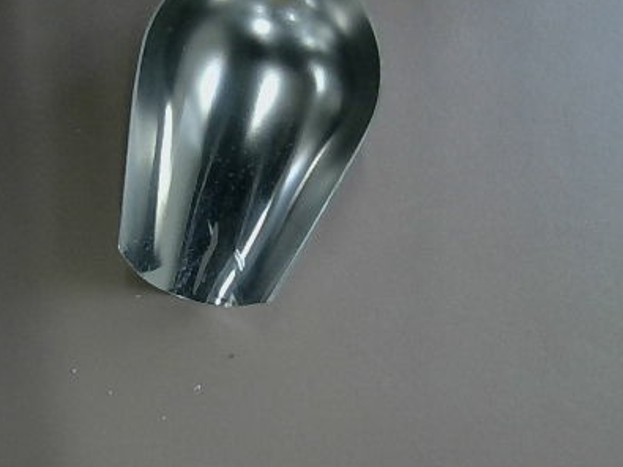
Input: How far into the scene is the metal scoop at [248, 128], counting from the camera (cm)? Just the number.
Output: 30.4
Input: Which of the spot at pixel [325, 5] or the spot at pixel [578, 431] is the shorter distance from the camera?
Output: spot at pixel [325, 5]
Input: Does the spot at pixel [464, 284] sit beyond the 70cm mark from the camera? Yes or no?
Output: No
Input: What distance separates the spot at pixel [275, 316] from the camera (cm)? Just the number.
Output: 33.1
